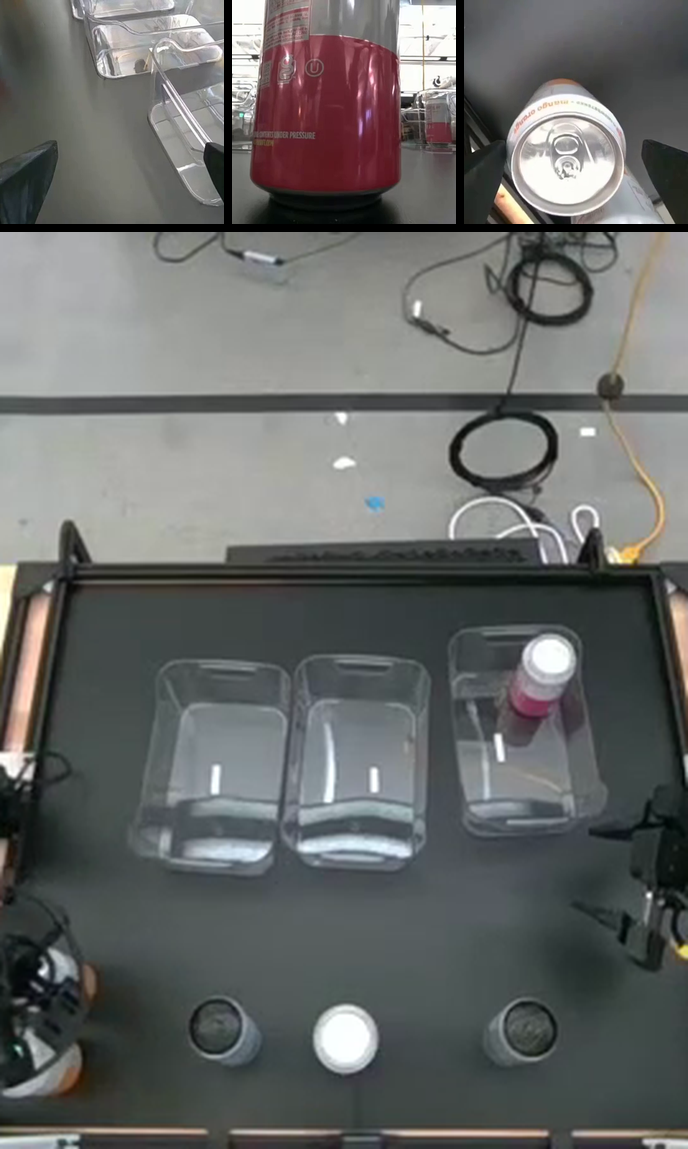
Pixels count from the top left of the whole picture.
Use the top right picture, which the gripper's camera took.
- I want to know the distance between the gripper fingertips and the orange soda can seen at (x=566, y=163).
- 0.014 m
